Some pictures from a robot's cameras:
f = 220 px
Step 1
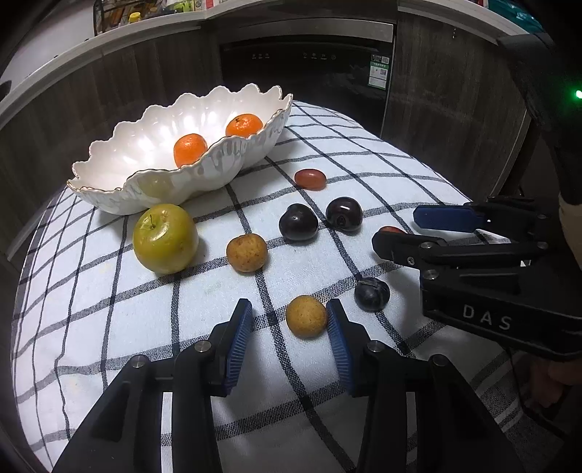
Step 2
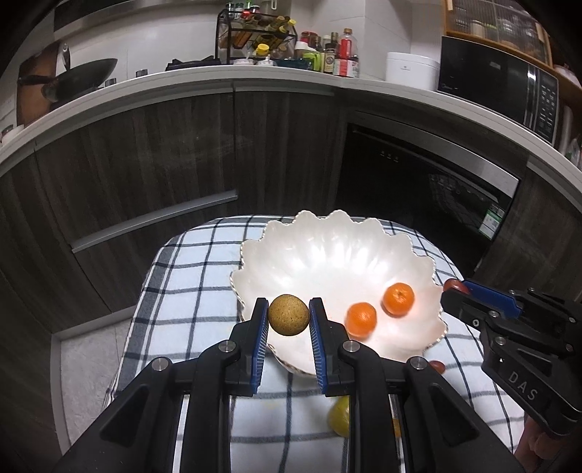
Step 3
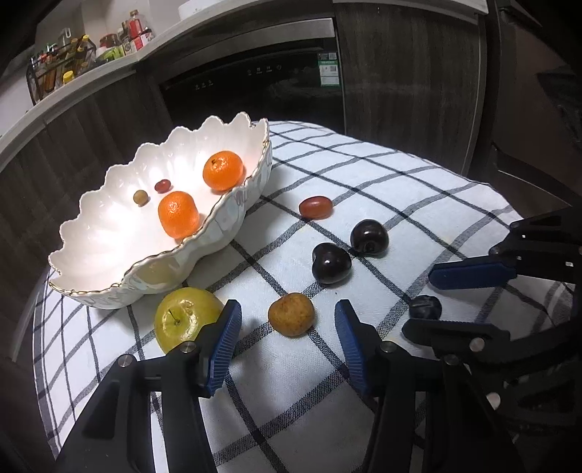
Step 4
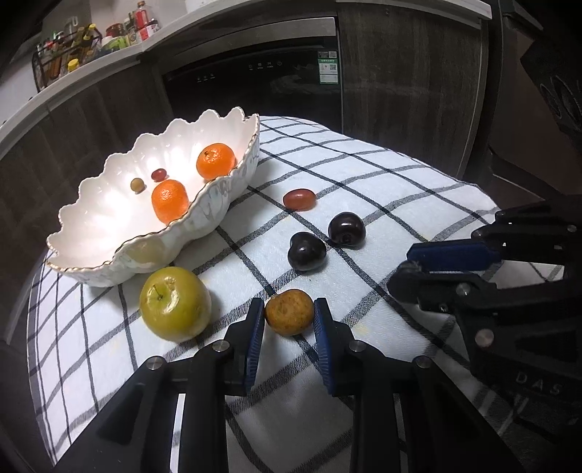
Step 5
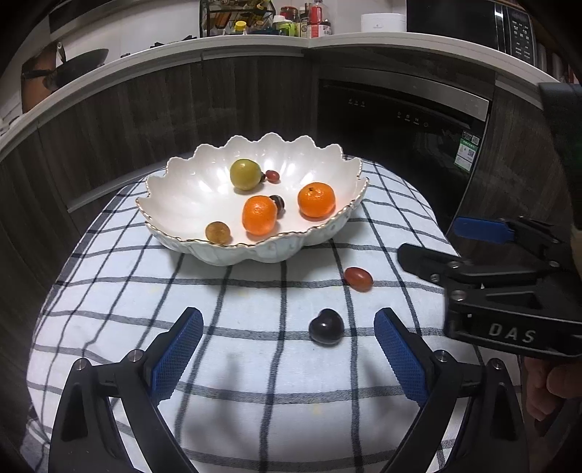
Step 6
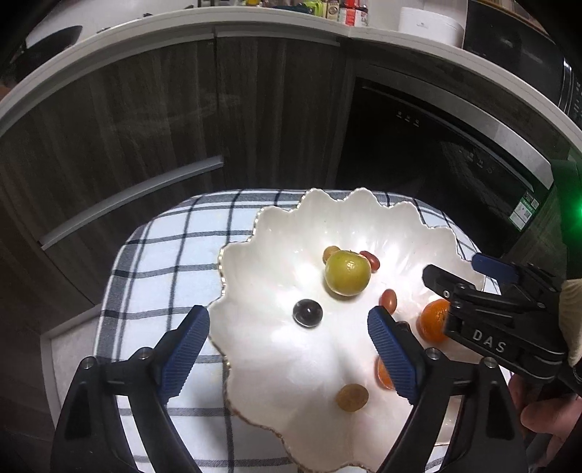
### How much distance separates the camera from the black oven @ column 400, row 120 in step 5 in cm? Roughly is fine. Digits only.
45

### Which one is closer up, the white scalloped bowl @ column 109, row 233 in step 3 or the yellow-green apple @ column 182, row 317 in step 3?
yellow-green apple

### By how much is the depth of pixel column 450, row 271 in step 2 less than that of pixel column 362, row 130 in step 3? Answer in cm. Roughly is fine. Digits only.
11

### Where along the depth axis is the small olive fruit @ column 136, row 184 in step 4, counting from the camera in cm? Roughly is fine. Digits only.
26

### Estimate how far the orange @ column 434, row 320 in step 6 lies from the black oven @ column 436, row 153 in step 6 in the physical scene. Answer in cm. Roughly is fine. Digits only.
44

